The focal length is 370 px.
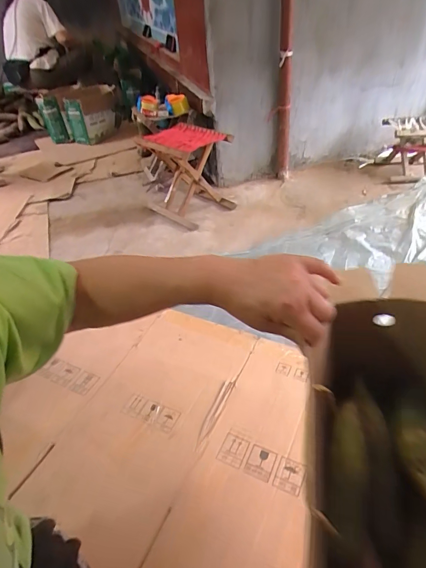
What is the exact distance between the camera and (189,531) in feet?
2.270

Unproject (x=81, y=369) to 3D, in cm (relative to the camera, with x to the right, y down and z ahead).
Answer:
(-35.9, 23.5, 101.4)

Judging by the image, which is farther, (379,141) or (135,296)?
(379,141)

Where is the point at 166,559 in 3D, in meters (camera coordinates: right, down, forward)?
(-0.082, 0.493, 0.661)

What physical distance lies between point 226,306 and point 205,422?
22.26 inches

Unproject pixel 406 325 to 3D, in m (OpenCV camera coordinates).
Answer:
(0.257, 0.055, 0.491)

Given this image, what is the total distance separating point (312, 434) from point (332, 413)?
0.135ft

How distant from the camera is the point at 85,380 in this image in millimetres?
988

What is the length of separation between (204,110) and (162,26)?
1160 millimetres

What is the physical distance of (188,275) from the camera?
0.372 meters

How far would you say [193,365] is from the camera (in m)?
0.950

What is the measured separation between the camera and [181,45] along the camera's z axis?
1.901 m

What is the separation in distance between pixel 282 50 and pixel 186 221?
30.26 inches

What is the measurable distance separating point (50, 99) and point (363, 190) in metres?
2.094

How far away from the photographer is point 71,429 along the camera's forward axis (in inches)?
34.34

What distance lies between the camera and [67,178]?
2130 mm

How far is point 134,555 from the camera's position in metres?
0.668

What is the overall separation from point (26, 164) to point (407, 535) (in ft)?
8.584

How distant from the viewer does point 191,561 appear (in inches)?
25.93

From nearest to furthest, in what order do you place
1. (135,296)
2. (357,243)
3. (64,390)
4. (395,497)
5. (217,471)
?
(135,296) → (395,497) → (217,471) → (64,390) → (357,243)

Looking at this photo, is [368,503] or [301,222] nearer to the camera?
[368,503]

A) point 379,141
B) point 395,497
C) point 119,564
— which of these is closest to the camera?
point 395,497
